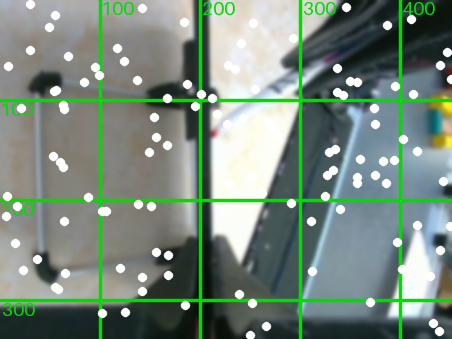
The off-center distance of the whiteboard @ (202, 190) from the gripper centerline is 2 millimeters to the left.
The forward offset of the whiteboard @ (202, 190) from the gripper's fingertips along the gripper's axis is 6 millimeters.
